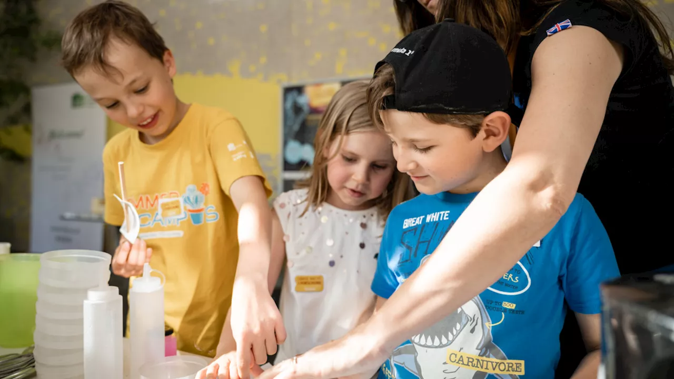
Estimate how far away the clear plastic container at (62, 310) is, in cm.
91.7
